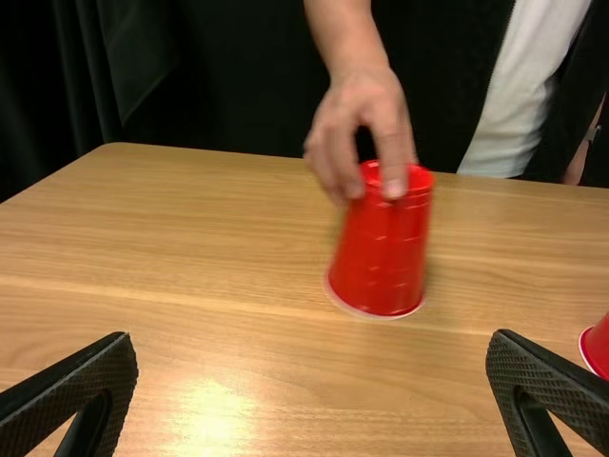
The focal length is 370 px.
1. Tell me: the point at 210,422 or the point at 595,143, which is nearer the camera?
The point at 210,422
2. Tell me: the point at 436,365 or the point at 411,86, which is nearer the camera?
The point at 436,365
3. Tell me: the point at 236,415 or the point at 335,220, which is nearer the camera?
The point at 236,415
4. How far away from the viewer does the point at 144,118 sit?
Around 25.2 inches
5. I'd like to know the distance between the point at 236,415 and the point at 210,422.
Around 0.6 inches
6. What distance is there between the point at 436,365 and the point at 335,220?
Around 8.5 inches
